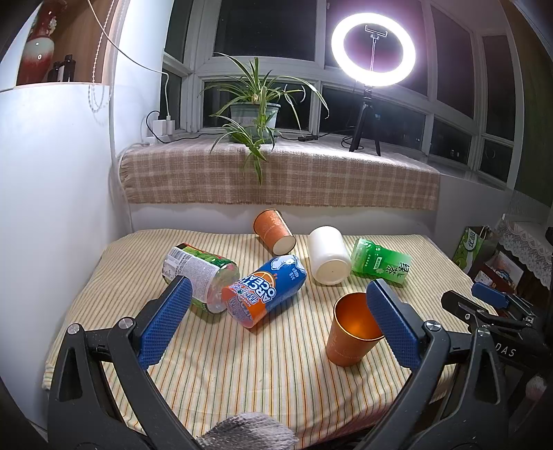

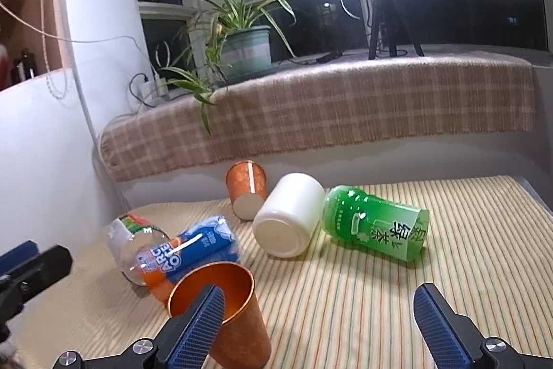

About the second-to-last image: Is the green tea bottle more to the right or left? right
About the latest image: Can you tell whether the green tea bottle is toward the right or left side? right
